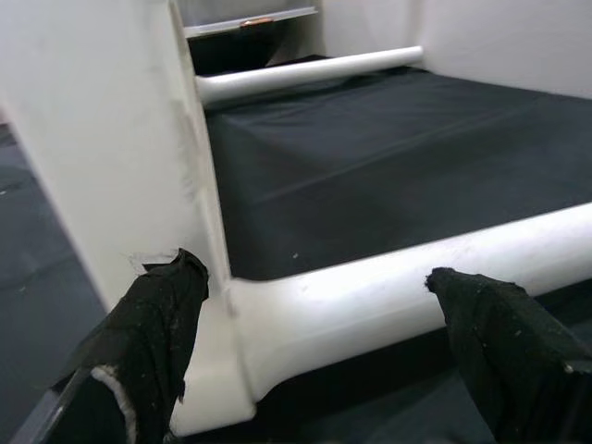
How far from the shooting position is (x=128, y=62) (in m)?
0.08

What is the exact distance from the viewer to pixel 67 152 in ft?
0.29

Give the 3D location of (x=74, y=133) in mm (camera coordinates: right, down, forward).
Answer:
(-53, -21, 86)

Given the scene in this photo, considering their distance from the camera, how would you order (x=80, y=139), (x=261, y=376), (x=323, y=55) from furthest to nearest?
(x=323, y=55)
(x=261, y=376)
(x=80, y=139)

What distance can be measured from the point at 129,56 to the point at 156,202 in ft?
0.12

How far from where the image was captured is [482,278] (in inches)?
3.50

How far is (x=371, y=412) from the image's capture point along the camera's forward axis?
0.14m

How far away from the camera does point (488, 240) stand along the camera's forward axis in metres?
0.16

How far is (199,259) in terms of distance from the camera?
0.340ft

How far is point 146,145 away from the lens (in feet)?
0.30

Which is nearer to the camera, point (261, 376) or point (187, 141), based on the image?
point (187, 141)

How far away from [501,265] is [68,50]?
0.524 ft

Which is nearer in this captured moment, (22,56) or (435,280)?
(22,56)

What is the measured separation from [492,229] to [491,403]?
10.7 centimetres

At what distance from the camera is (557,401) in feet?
0.20

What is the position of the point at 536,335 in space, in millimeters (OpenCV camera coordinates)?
(43, 20, 67)

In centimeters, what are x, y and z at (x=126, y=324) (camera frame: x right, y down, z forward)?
(-3.1, 1.8, 6.7)

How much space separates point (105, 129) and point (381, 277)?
106 mm

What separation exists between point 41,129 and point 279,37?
86.2cm

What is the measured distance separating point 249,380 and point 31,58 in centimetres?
11.3

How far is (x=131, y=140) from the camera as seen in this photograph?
0.09 m

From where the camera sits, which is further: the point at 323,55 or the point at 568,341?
the point at 323,55

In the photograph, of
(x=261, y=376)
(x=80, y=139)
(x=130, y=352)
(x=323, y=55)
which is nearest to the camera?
(x=130, y=352)
